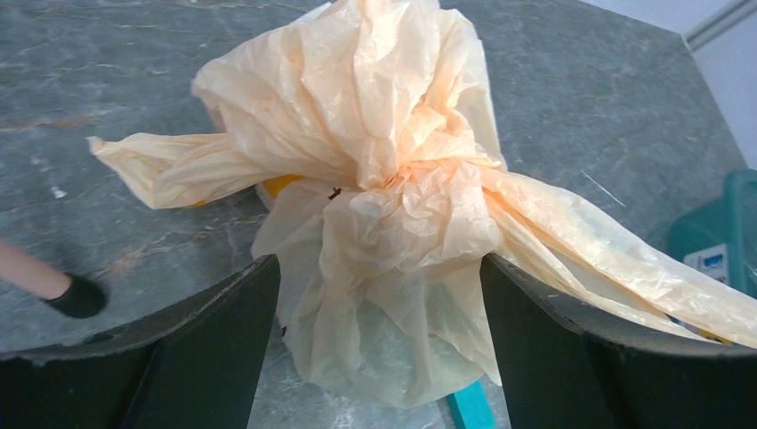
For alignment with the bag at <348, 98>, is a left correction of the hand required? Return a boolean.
True
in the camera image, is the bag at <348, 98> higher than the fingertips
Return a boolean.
True.
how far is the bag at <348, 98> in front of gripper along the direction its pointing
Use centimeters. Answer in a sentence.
The approach depth from the fingertips to the bag at <348, 98> is about 5.3 centimeters.
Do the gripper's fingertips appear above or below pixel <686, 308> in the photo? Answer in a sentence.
In the photo, the gripper's fingertips are above pixel <686, 308>.
